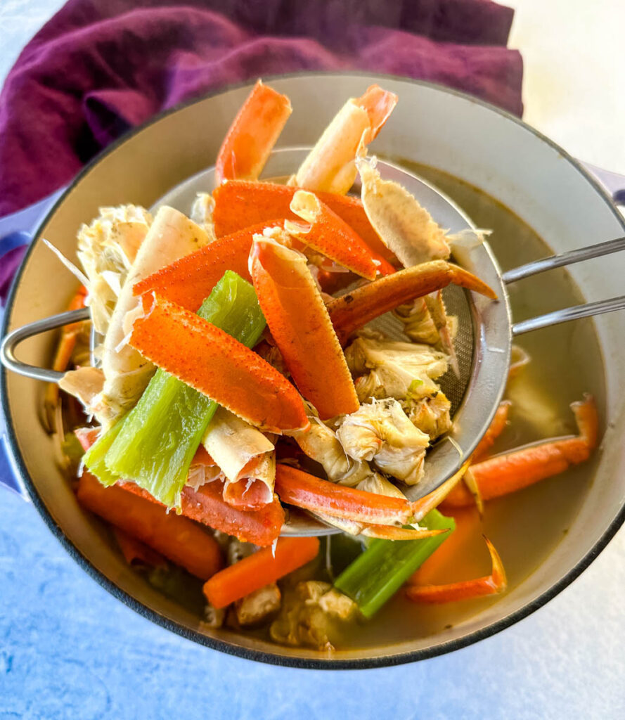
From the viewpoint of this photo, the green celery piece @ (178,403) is 315 mm away.
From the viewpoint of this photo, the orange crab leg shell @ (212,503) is 341 mm away.
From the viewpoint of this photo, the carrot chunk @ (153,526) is 415 mm away.
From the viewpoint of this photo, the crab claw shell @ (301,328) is 315 mm away.
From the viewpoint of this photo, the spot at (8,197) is 470 mm away.
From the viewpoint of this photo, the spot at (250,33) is 534 mm away.
